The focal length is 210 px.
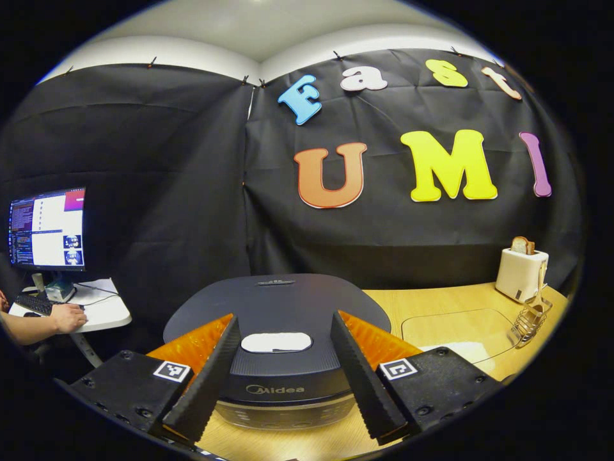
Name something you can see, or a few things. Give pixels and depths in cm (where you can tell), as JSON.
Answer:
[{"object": "monitor", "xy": [48, 228]}, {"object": "white lid button", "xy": [275, 341], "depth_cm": 13.0}, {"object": "rice cooker", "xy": [277, 300], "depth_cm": 20.3}]

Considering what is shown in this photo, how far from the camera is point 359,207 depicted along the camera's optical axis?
70.2cm

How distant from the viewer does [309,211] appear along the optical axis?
78.4 cm

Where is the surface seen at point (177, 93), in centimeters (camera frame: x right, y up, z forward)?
(-59.0, 75.2, 59.5)

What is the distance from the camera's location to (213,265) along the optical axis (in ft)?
2.678

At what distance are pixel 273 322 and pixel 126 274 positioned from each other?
2.601 ft

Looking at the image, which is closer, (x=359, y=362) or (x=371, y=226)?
(x=359, y=362)

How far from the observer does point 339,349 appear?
0.368ft

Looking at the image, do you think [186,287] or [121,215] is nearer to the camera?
[121,215]

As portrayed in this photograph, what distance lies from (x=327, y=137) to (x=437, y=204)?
52.9 cm

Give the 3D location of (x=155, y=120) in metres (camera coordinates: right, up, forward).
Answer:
(-0.632, 0.545, 0.561)

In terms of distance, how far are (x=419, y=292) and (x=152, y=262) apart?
3.341 ft

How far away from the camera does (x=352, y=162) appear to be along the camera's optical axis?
71.8 cm

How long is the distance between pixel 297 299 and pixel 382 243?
1.759ft

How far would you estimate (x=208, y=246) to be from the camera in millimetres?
807

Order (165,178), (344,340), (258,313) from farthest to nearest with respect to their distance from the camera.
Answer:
1. (165,178)
2. (258,313)
3. (344,340)

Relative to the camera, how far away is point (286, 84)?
0.855m

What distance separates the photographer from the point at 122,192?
524mm
